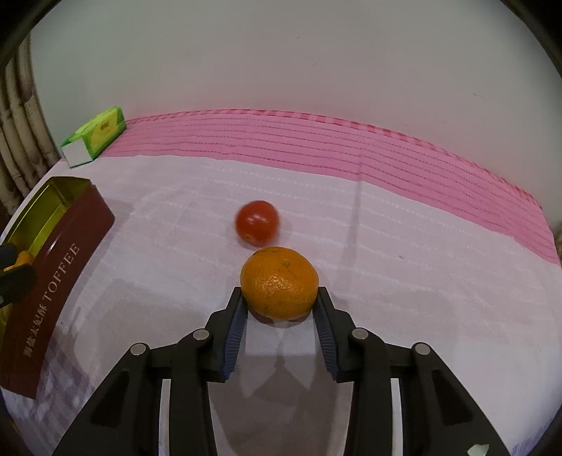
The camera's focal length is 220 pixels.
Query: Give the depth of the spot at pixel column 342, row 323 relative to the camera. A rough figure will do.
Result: 9 centimetres from the camera.
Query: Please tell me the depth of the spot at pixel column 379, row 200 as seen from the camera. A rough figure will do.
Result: The spot at pixel column 379, row 200 sits about 18 centimetres away.
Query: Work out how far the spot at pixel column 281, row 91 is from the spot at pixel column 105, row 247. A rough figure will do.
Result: approx 32 centimetres
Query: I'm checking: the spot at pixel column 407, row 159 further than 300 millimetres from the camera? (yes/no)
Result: No
